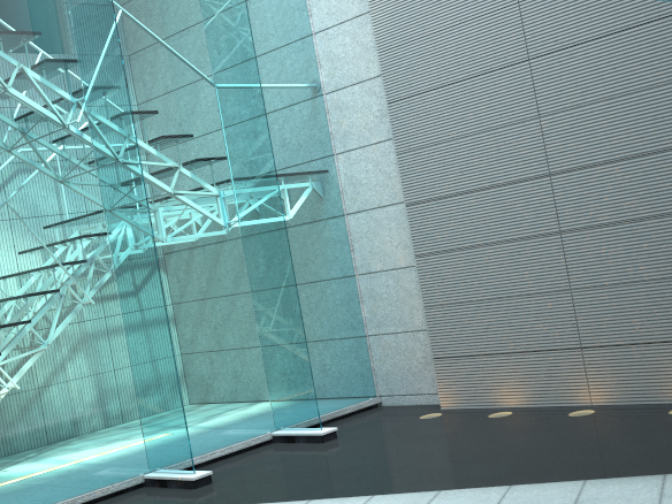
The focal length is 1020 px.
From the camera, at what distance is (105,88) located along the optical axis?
5204mm

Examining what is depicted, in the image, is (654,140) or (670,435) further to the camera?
(654,140)

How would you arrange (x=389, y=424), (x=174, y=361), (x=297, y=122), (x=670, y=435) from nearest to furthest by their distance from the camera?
1. (x=670, y=435)
2. (x=174, y=361)
3. (x=389, y=424)
4. (x=297, y=122)

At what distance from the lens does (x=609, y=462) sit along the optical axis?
4215 millimetres

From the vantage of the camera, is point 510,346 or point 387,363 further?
point 387,363

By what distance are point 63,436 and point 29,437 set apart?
0.19 meters

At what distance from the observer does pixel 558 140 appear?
17.8ft

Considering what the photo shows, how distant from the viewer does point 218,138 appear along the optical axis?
5996 mm

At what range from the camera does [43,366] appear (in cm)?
495

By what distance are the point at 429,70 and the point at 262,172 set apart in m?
1.13

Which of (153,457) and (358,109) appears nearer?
(153,457)

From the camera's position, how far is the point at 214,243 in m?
5.87

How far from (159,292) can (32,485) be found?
1.11m

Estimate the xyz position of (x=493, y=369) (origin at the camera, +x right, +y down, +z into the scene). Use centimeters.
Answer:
(89, 67, 589)

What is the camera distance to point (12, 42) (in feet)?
16.6

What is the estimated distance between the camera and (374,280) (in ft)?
21.8

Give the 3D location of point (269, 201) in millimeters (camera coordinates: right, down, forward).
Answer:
(-380, -287, 5833)

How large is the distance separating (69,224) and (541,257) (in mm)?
2513

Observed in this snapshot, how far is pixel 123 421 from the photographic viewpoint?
525 centimetres

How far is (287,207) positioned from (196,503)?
7.31 feet

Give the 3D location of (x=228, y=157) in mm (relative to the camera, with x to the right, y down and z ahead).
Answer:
(-639, -563, 6022)

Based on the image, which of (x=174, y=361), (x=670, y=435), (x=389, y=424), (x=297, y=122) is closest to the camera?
(x=670, y=435)

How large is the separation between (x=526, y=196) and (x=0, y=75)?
2.83 meters
